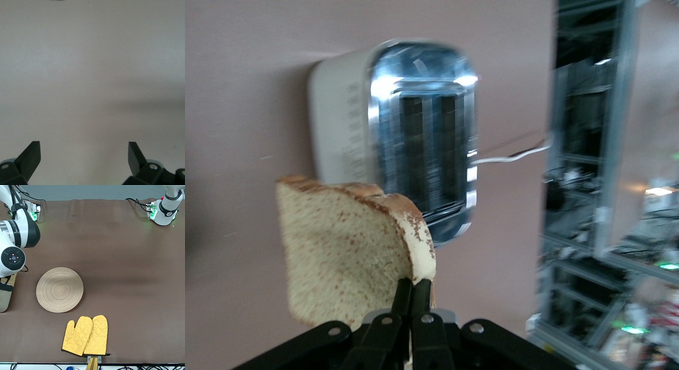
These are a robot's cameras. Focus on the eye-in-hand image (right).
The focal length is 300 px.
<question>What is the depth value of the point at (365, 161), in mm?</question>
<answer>Close to 311 millimetres.</answer>
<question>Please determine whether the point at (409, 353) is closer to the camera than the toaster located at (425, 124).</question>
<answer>Yes.</answer>
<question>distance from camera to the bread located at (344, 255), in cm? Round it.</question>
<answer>Roughly 17 centimetres from the viewpoint.</answer>
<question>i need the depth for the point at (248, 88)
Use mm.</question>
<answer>365 millimetres, roughly.</answer>
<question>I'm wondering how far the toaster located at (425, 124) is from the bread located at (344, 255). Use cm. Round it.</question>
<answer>approx 20 centimetres</answer>
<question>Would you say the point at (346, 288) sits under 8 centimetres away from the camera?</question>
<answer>No.</answer>
